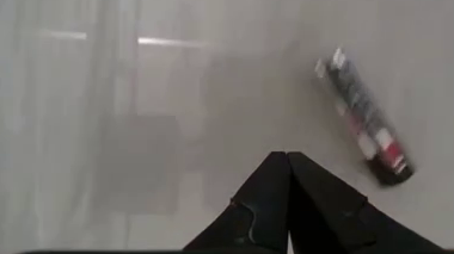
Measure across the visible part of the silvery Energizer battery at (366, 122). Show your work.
Real size ≈ 4.7 cm
Endpoints: (330, 58), (400, 182)
Size in pixels = √((400 - 330)² + (182 - 58)²) = 142 px
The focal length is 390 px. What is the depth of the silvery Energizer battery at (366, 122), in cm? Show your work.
Distance = focal length · real size / size in pixels = 390 · 4.7 / 142 = 12.9 cm
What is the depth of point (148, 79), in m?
0.137
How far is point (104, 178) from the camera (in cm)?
13.8
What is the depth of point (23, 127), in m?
0.138
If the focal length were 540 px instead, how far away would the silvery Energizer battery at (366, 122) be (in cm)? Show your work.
Distance = focal length · real size / size in pixels = 540 · 4.7 / 142 = 17.9 cm
